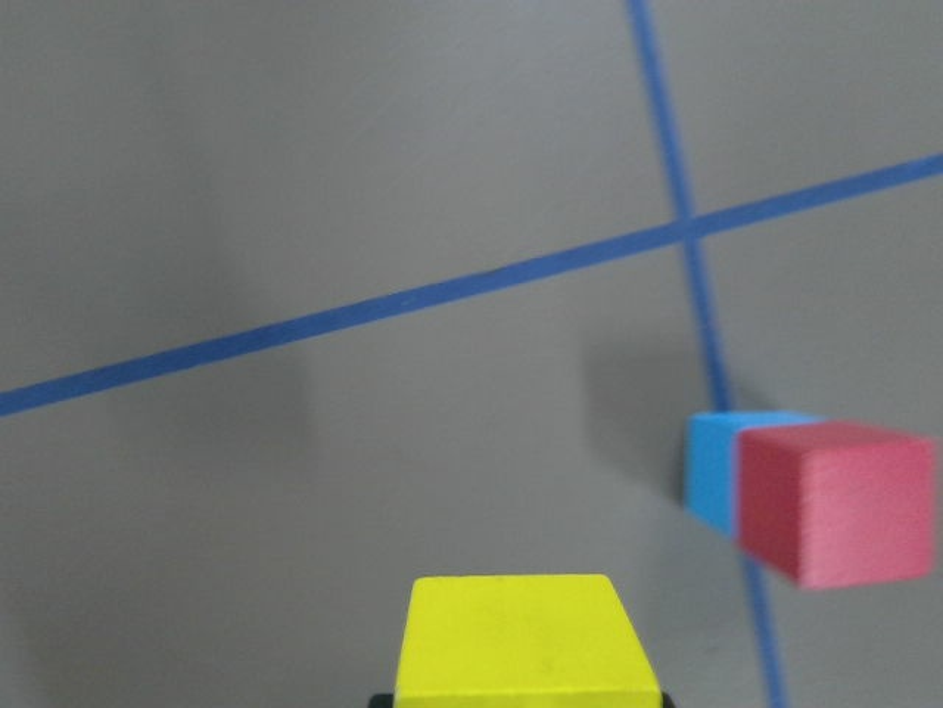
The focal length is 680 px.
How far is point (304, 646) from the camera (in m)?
0.321
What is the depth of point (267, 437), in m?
0.313
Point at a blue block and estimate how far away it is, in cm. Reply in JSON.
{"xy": [712, 497], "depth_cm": 30.7}
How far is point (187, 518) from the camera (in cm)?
31.1
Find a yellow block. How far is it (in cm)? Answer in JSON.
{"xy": [492, 640], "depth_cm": 14.4}
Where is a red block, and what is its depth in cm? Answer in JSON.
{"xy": [836, 493], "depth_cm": 23.9}
